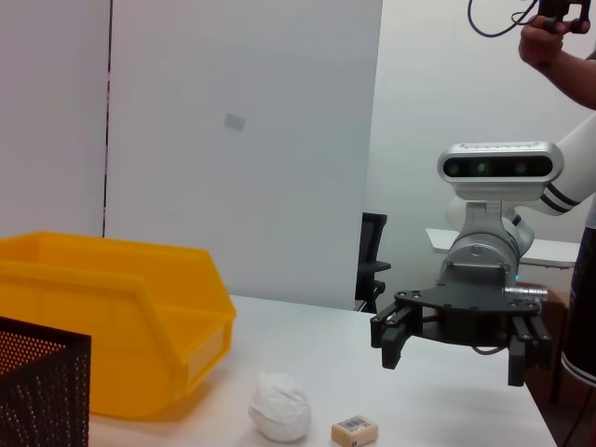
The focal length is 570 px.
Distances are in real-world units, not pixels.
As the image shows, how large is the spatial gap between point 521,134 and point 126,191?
7.396 feet

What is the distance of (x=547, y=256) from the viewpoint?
2.043 meters

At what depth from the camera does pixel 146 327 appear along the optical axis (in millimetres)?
435

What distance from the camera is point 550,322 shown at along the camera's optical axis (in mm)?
2251

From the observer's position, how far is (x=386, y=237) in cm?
283.6

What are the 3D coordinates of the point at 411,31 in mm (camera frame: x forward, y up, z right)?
(2685, 918, 560)

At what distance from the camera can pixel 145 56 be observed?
856 millimetres

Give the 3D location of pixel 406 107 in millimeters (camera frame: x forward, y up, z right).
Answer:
(2740, 572, 552)

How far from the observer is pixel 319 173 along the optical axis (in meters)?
0.841

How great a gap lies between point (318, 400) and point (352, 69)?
0.487 m

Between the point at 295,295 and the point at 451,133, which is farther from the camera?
the point at 451,133

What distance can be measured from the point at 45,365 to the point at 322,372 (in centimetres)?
34.8

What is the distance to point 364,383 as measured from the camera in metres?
0.573

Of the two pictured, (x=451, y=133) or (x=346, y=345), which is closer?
(x=346, y=345)

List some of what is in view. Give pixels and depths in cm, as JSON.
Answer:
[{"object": "pen holder", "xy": [42, 386], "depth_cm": 29.2}, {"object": "eraser", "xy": [354, 429], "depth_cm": 44.7}, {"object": "paper ball", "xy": [280, 406], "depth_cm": 45.4}, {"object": "trash can", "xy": [113, 318], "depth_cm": 44.0}]

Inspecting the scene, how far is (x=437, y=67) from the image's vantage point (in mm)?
2688

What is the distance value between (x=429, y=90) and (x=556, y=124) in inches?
23.37
